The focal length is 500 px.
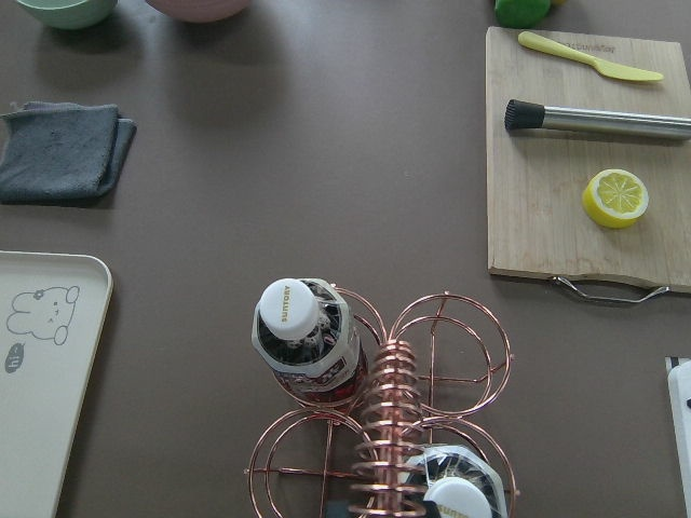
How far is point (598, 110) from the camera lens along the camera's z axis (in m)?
0.557

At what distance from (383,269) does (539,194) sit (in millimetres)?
187

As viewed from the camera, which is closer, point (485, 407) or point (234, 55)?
point (485, 407)

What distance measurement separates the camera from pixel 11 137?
0.567 meters

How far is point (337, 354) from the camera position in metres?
0.337

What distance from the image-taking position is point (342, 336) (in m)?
0.332

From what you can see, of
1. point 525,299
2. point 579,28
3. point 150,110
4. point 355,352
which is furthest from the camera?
point 579,28

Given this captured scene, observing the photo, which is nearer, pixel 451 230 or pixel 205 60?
pixel 451 230

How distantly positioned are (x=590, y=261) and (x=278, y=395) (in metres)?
0.331

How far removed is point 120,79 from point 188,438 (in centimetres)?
43.4

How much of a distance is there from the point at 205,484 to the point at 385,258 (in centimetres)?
26.7

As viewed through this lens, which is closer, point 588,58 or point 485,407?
point 485,407

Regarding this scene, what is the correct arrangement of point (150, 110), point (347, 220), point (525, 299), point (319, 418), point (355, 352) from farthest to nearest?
point (150, 110) → point (347, 220) → point (525, 299) → point (319, 418) → point (355, 352)

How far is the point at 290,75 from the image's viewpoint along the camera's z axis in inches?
24.21

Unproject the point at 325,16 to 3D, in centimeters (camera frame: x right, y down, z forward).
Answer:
(-2.7, -32.0, 65.5)

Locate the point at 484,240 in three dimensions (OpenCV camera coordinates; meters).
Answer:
(0.145, -0.023, 0.527)

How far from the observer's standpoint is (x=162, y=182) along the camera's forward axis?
551mm

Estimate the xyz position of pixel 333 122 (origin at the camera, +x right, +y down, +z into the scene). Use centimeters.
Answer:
(-1.5, -16.3, 58.6)

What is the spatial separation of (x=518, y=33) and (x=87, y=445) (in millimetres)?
663

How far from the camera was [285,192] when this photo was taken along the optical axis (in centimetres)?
54.8

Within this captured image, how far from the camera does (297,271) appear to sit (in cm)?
51.1

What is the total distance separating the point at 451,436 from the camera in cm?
44.8

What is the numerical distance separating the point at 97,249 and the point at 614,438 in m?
0.530
